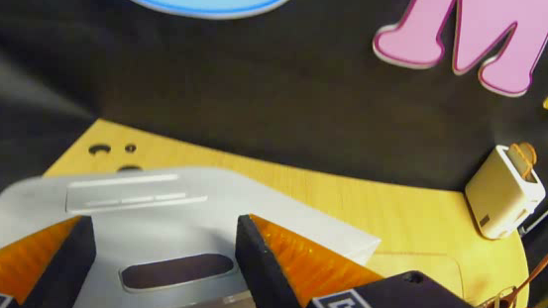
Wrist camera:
How far away does the surface at 405,109 sit from the point where this was shot? Answer: 501 millimeters
When you look at this photo, can you tell me which of the two, the surface at 197,107 or the surface at 104,128, is positioned farther away from the camera that took it? Answer: the surface at 104,128
Distance of the surface at 149,76 from the lens? Answer: 446 millimeters
Estimate the distance from the camera to the surface at 211,156. Answer: 629 millimeters
Give me the depth of the surface at 55,81. Answer: 455 millimeters
